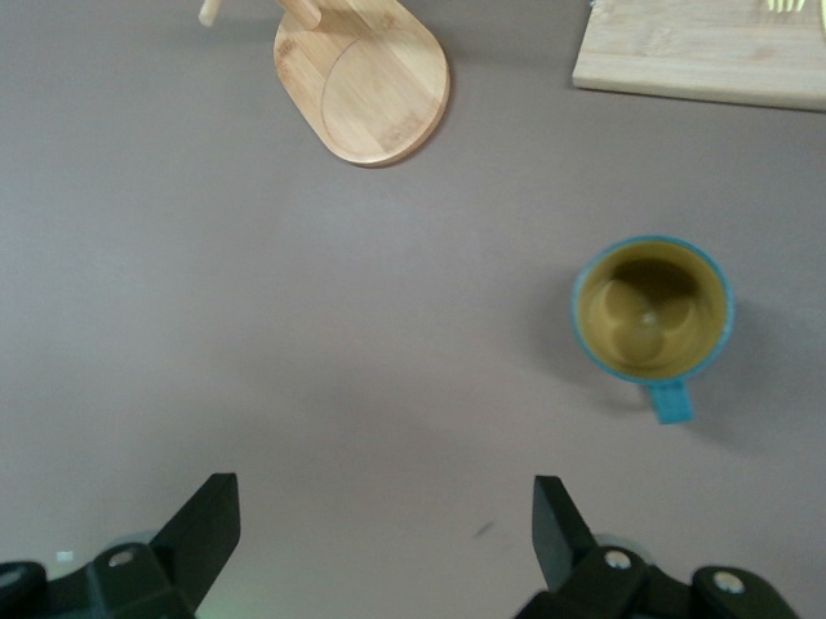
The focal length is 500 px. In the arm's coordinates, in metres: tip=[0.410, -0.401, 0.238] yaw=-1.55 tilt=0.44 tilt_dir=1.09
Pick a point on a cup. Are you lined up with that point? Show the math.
Cup: at (652, 303)
Going straight down, the gripper lands at: (526, 426)
Error right in the image ≈ 0.095 m
Error up in the image ≈ 0.087 m
Image right, in the arm's axes = (cos(yaw), sin(yaw)) = (cos(-1.55), sin(-1.55)) = (0.021, -1.000)
Image up, in the arm's axes = (-sin(yaw), cos(yaw)) = (1.000, 0.021)
Move = error right × image right + error up × image up = 0.095 × (0.021, -1.000) + 0.087 × (1.000, 0.021) = (0.089, -0.093) m
New position = tip + move = (0.410, -0.401) + (0.089, -0.093) = (0.499, -0.494) m
Distance to move = √(0.089² + (-0.093)²) = 0.129 m
Lined up (within 0.02 m)? 0.129 ≥ 0.02, so no
